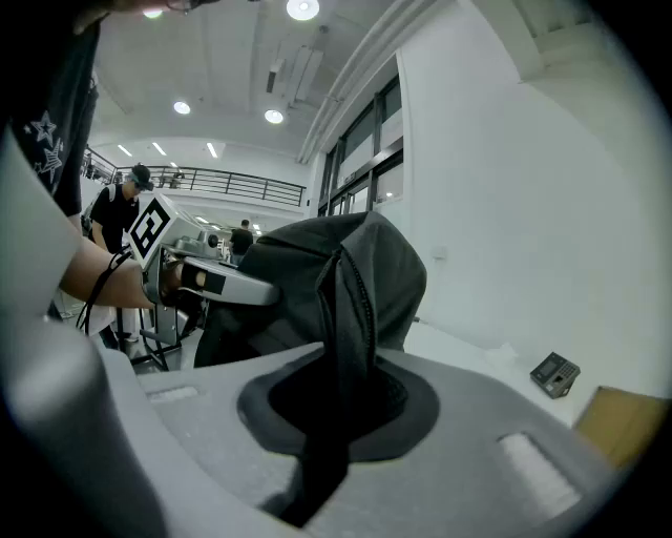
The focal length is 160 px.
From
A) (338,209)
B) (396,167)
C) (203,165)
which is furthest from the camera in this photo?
(203,165)

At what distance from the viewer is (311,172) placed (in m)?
4.860

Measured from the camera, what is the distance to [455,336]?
0.795m

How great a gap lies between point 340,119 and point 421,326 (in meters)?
4.507

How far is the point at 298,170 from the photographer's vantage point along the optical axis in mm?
5148

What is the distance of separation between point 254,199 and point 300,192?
1586 millimetres

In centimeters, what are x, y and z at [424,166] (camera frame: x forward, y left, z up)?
(111.0, -73.7, 82.8)

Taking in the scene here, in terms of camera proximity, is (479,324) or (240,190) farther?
(240,190)

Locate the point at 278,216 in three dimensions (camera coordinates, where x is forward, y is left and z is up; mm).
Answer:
(5059, 1966, 1618)

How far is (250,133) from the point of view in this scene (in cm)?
412.6

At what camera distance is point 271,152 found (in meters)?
4.728

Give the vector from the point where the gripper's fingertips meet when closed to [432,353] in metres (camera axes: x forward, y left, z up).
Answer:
(0.483, -0.429, -0.341)

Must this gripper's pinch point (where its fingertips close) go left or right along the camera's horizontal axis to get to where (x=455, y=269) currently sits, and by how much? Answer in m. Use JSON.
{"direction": "right", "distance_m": 0.758}

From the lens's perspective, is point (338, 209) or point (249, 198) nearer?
point (338, 209)

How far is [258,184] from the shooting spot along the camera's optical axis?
186.95 inches

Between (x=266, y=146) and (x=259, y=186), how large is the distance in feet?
4.820

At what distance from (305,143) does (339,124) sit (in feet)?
4.942

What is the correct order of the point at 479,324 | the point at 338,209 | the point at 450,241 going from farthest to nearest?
the point at 338,209, the point at 450,241, the point at 479,324

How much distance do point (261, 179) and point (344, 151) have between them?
115.01 inches

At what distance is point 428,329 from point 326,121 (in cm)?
501.9

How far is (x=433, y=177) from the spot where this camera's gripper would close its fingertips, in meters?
1.409

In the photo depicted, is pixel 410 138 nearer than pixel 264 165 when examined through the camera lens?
Yes

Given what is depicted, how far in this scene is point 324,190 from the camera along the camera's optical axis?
14.863 ft

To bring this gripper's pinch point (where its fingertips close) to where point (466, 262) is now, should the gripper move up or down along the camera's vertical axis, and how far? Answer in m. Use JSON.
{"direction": "up", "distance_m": 0.069}

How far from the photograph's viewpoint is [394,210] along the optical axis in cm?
189.2

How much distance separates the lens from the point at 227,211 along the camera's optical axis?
15.409 ft

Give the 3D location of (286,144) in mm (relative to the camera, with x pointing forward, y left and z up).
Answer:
(4639, 1783, 4220)
